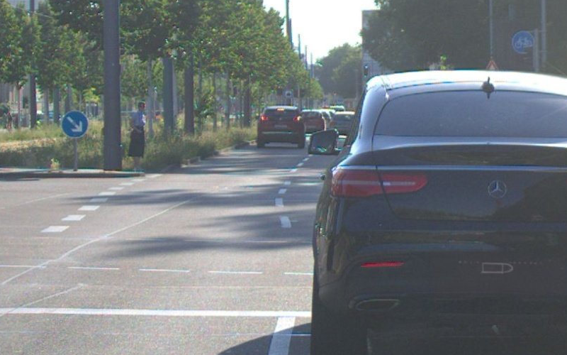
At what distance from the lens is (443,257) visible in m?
12.8

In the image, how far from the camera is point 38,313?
17.8 m

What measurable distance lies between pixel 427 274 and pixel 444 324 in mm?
639

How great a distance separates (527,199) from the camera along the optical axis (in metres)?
12.8

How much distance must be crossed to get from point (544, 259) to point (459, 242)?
18.1 inches

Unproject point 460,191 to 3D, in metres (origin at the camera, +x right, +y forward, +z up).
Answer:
(0.95, 13.00, -0.07)

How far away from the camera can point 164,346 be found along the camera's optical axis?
15.4 metres

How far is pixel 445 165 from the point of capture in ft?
42.4

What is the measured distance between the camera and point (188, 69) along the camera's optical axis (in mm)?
77661

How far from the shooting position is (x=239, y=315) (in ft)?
58.4

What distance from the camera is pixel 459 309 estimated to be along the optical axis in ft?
42.4

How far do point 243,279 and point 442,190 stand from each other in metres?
9.27

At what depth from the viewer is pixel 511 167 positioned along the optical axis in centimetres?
1280

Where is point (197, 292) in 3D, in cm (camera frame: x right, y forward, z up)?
(-72, 2031, -95)

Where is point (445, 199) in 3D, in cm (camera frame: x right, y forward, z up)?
(86, 1299, -11)
